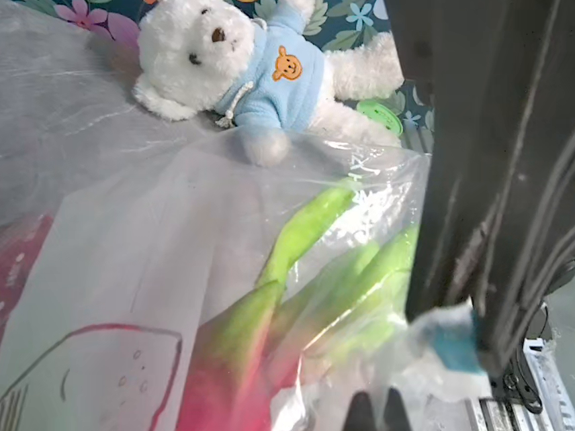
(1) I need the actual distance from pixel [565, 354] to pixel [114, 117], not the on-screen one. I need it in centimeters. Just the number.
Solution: 54.2
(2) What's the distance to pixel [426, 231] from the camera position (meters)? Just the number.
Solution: 0.099
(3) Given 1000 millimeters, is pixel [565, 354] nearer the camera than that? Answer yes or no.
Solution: yes
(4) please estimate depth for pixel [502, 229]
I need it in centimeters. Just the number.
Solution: 8.7
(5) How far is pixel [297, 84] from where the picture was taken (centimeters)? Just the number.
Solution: 51.0
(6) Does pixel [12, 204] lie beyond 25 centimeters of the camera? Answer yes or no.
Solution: yes
